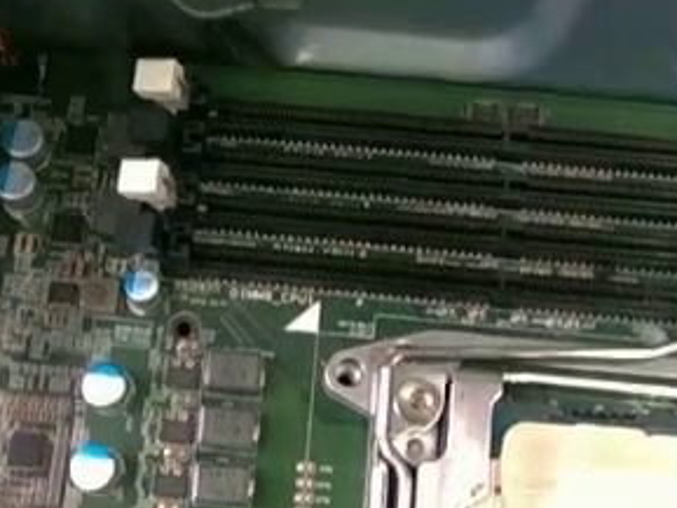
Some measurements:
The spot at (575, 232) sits 18.8cm from the camera.
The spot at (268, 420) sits 17.4cm from the camera.
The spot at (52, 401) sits 17.2cm from the camera.
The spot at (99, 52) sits 19.5cm from the camera.
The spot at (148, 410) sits 17.3cm from the camera.
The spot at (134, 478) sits 16.8cm from the camera.
